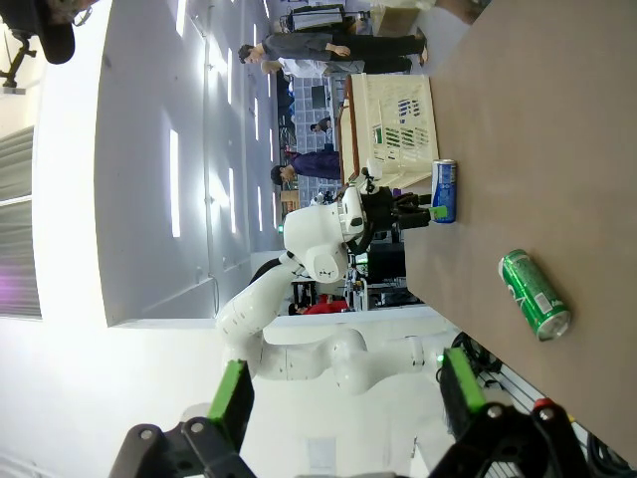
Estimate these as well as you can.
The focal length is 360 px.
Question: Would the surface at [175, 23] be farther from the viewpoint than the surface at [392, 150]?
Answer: Yes

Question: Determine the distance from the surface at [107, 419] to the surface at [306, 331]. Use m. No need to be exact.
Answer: 1.5 m

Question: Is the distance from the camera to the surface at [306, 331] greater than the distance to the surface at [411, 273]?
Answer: Yes

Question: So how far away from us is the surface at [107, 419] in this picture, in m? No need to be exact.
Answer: 1.9 m

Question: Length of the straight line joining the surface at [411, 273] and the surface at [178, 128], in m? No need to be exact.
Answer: 3.0 m

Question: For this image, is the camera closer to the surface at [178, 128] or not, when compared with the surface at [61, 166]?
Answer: No

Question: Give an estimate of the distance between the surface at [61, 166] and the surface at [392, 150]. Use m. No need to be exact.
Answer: 2.1 m

